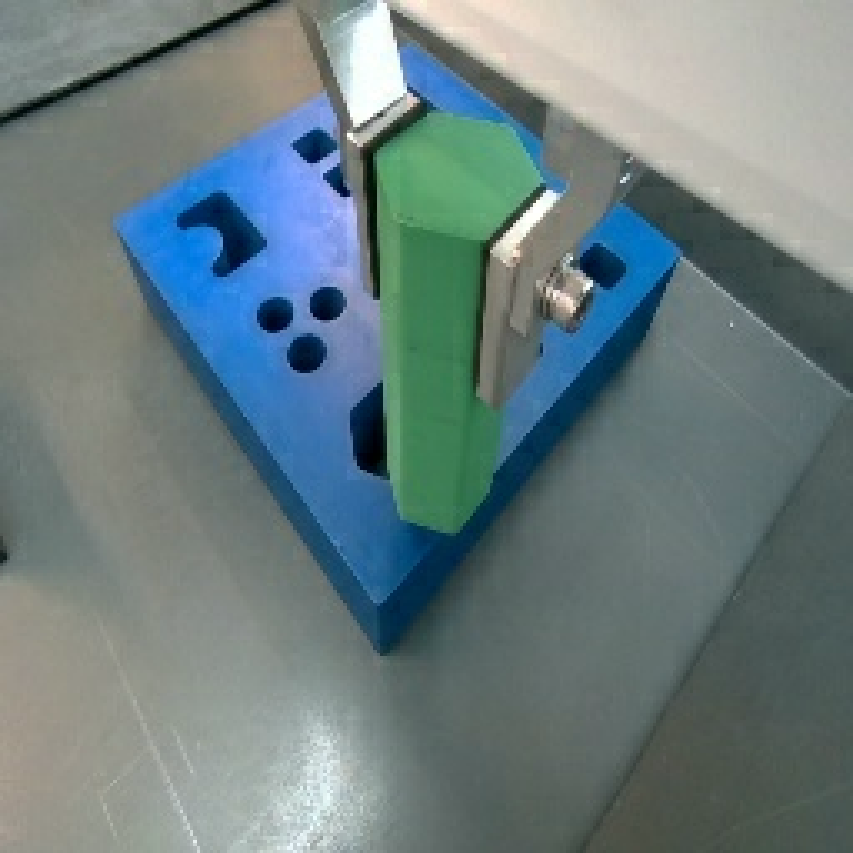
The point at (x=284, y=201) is 50 mm above the tabletop.
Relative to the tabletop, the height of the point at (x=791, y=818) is 22 mm.
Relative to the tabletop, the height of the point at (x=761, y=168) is 208 mm.
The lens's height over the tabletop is 248 mm.
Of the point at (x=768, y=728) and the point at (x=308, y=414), the point at (x=308, y=414) is higher.
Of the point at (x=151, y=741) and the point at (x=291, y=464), the point at (x=151, y=741) is lower.
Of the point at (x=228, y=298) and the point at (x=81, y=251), the point at (x=81, y=251) is lower.
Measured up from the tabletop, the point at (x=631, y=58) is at 211 mm.
